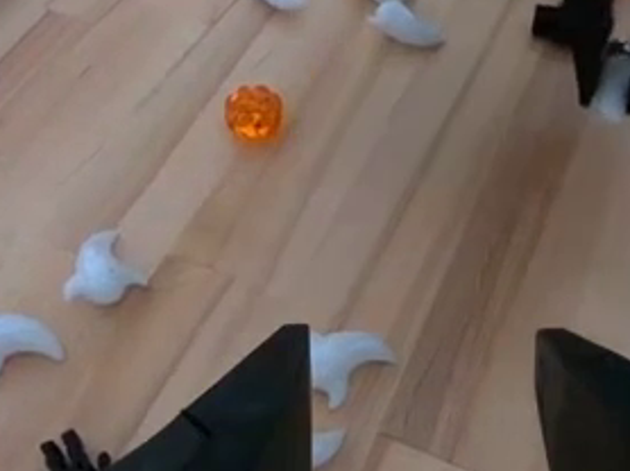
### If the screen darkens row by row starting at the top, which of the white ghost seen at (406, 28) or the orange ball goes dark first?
the white ghost

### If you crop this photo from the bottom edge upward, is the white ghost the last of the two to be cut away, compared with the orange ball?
yes

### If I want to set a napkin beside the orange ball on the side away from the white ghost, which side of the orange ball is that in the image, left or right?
left

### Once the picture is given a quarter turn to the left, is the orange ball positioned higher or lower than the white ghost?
lower

